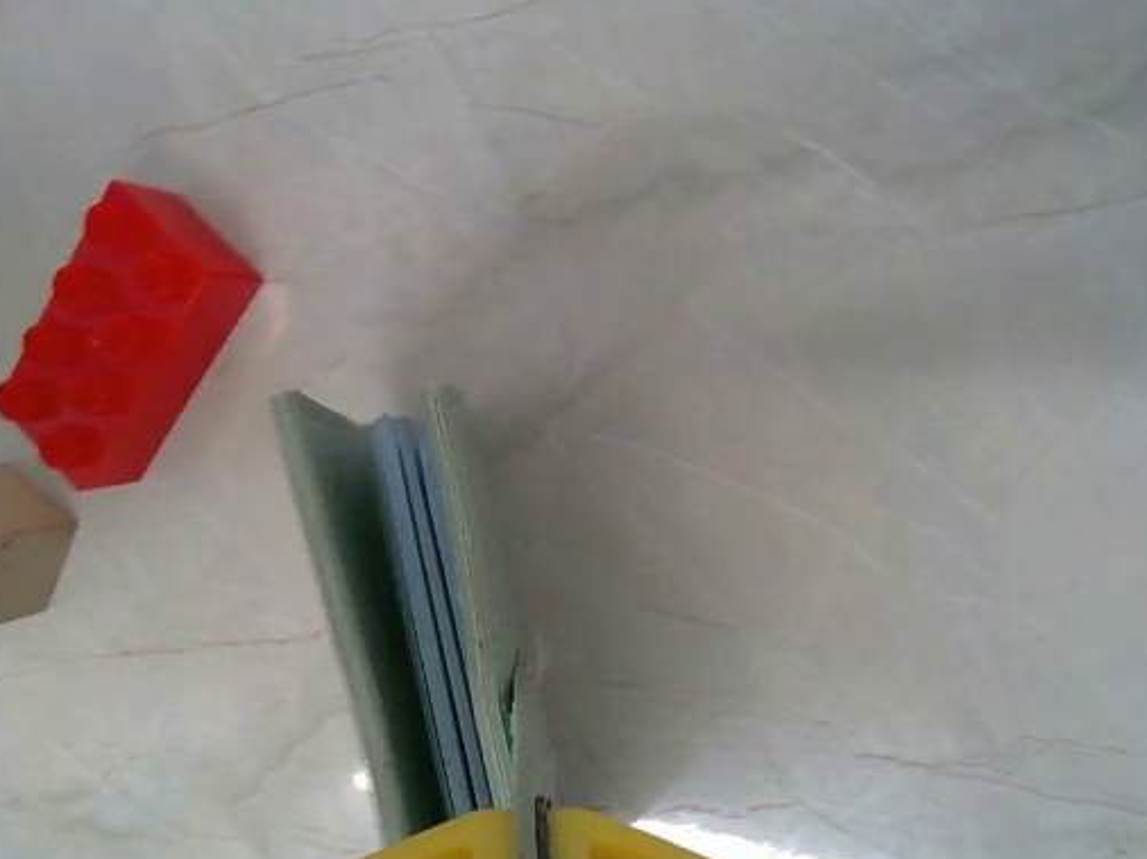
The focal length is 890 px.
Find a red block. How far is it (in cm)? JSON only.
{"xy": [153, 293], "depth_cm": 18.3}
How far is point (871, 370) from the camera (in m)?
0.157
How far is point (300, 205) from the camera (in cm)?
19.3
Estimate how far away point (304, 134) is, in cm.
18.9
